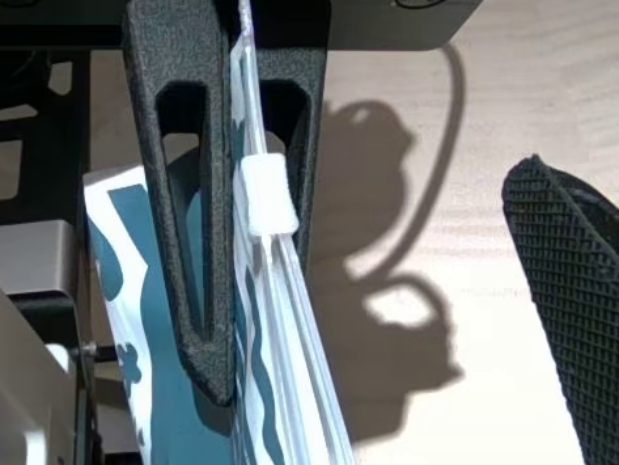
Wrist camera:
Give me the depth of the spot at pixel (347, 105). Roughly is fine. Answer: About 17 inches.
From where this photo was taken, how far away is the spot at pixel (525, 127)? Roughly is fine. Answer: Roughly 17 inches from the viewpoint.
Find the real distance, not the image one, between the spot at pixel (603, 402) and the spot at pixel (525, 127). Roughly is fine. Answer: That's roughly 13 inches.
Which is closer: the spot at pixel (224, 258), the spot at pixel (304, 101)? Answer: Closer: the spot at pixel (224, 258)
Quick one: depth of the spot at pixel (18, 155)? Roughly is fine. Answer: I'd estimate 22 inches.
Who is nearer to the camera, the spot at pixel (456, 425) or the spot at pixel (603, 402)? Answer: That would be the spot at pixel (603, 402).
